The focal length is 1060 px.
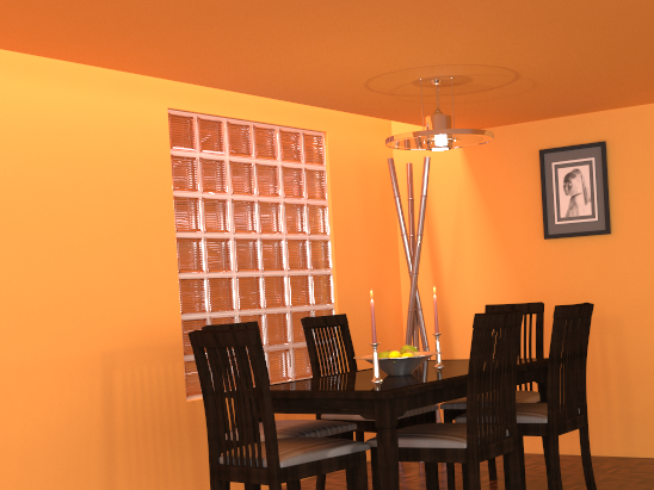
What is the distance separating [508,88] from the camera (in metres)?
4.48

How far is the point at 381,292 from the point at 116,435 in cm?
193

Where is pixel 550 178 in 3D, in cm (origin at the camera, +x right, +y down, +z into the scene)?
(113, -34, 530)

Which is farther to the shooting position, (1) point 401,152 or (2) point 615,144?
(1) point 401,152

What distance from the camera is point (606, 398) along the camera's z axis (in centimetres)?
512

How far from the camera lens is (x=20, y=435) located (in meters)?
3.90

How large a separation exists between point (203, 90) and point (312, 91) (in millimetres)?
642

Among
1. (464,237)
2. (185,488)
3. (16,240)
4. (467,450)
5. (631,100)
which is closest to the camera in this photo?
(467,450)

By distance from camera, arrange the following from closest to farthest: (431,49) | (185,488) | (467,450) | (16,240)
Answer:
(467,450), (431,49), (16,240), (185,488)

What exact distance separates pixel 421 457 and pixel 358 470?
210 millimetres

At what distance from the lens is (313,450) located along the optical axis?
3.27 metres

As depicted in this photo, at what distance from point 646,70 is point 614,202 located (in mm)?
1033

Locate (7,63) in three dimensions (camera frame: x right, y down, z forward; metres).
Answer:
(-1.14, -0.65, 4.01)

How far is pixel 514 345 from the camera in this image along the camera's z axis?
3470mm

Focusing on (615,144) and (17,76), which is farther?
(615,144)

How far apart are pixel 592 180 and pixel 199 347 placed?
8.54ft

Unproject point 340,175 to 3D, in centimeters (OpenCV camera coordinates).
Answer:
(7, -36, 553)

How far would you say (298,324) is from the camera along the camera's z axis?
519 centimetres

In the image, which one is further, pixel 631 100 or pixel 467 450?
pixel 631 100

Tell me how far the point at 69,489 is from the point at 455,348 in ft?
7.69

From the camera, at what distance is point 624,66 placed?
4101mm

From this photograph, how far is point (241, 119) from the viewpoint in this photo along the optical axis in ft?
16.3

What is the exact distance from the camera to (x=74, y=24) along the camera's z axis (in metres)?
3.22
